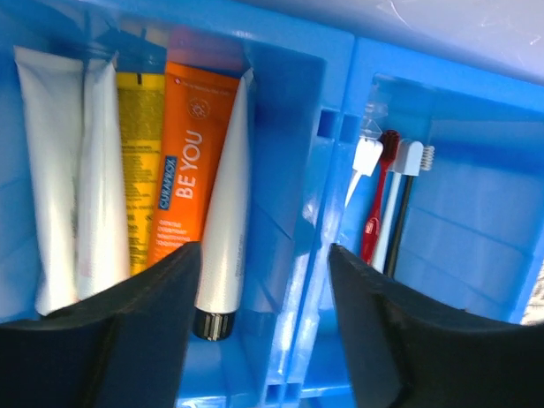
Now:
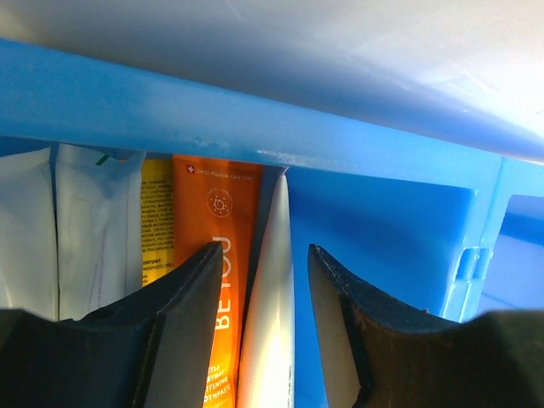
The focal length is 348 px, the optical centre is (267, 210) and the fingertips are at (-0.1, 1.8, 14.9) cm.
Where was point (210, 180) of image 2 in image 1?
[193, 91]
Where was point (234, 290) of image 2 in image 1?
[202, 173]
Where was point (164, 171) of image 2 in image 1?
[160, 84]
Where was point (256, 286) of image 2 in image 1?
[219, 173]
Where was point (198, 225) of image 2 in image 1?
[178, 122]
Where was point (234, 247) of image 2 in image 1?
[206, 142]
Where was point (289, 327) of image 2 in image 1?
[239, 205]
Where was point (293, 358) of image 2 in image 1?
[245, 230]
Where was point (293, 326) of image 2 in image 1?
[248, 206]
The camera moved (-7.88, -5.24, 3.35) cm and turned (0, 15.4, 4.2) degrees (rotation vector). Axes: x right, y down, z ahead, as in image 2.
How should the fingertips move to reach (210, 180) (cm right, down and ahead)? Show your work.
In image 1: (193, 91)
Lens distortion: small
With the camera's turn undone = (193, 91) rotated by (0, -15.4, -4.2) degrees = (77, 88)
Disparity in x = 77 - 210 = -133 px
Pixels from centre = 77 - 267 = -190 px
Depth = (focal length × move right - pixels from centre × move ahead) / disparity = (348 × (-7.88) - (-190) × 3.35) / (-133) = (-2742.24 - (-636.5)) / (-133) = -2105.74 / (-133) = 15.8 cm
Right of the camera = (x - centre x) × depth / focal length = (210 - 267) × 15.8 / 348 = -2.6 cm
Down from the camera = (y - centre y) × depth / focal length = (180 - 210) × 15.8 / 348 = -1.4 cm
Offset = (right, down, depth) - fingertips = (-2.6, -1.4, 15.8) - (-0.1, 1.8, 14.9) = (-2.5, -3.2, 0.9) cm
Would the fingertips close on that exact spot? no
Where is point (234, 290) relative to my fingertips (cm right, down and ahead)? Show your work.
In image 1: (202, 173)
Lens distortion: small
With the camera's turn undone = (202, 173) rotated by (0, -15.4, -4.2) degrees = (95, 178)
Disparity in x = 95 - 234 = -139 px
Pixels from centre = 95 - 267 = -172 px
Depth = (focal length × move right - pixels from centre × move ahead) / disparity = (348 × (-7.88) - (-172) × 3.35) / (-139) = (-2742.24 - (-576.2)) / (-139) = -2166.04 / (-139) = 15.6 cm
Right of the camera = (x - centre x) × depth / focal length = (234 - 267) × 15.6 / 348 = -1.5 cm
Down from the camera = (y - centre y) × depth / focal length = (290 - 210) × 15.6 / 348 = 3.6 cm
Offset = (right, down, depth) - fingertips = (-1.5, 3.6, 15.6) - (-0.1, 1.8, 14.9) = (-1.4, 1.8, 0.7) cm
Would the fingertips close on that exact spot? maybe
